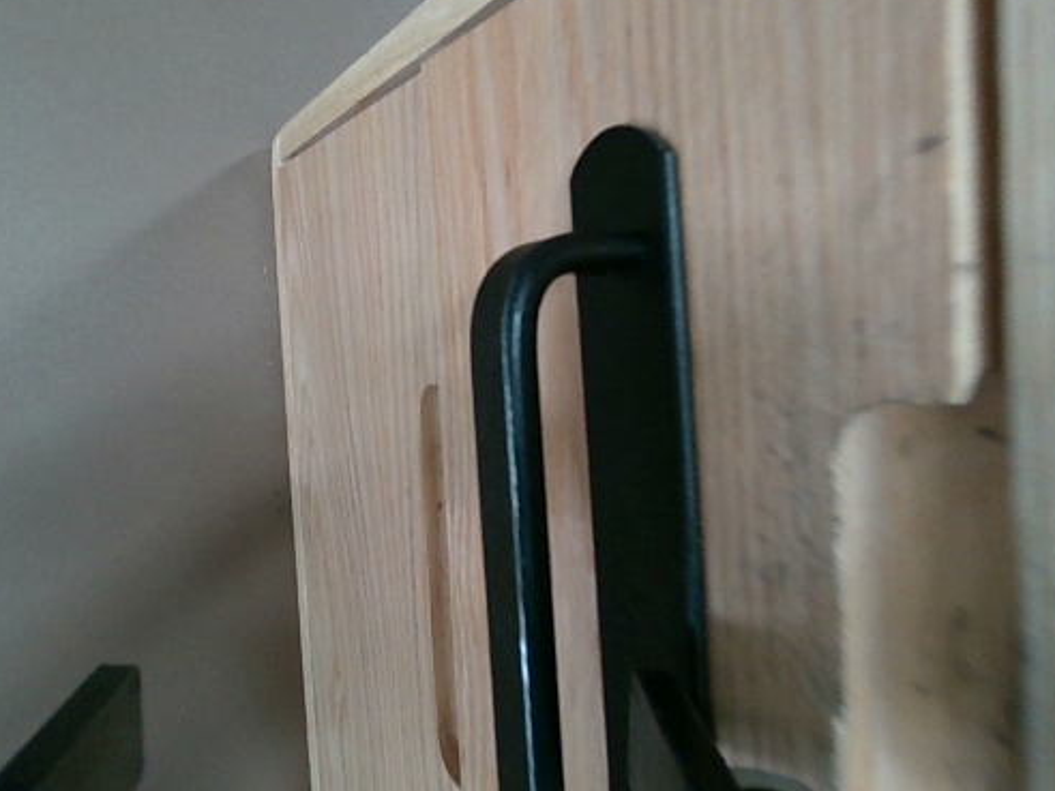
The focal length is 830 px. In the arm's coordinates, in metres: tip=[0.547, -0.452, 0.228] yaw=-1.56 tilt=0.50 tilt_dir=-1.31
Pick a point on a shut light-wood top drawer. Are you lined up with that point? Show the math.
Shut light-wood top drawer: at (457, 491)
Where the gripper would land: (174, 479)
Gap right in the image ~ 0.046 m
Gap up in the image ~ 0.017 m
Image right, in the arm's axes = (cos(yaw), sin(yaw)) = (cos(-1.56), sin(-1.56)) = (0.011, -1.000)
Image up, in the arm's axes = (-sin(yaw), cos(yaw)) = (1.000, 0.011)
Move = gap right * image right + gap up * image up = 0.046 * (0.011, -1.000) + 0.017 * (1.000, 0.011) = (0.018, -0.046) m
New position = tip + move = (0.547, -0.452) + (0.018, -0.046) = (0.565, -0.498) m
Length of the move = sqrt(0.018**2 + (-0.046)**2) = 0.049 m
Lined up (within 0.02 m)? 0.049 >= 0.02, so no
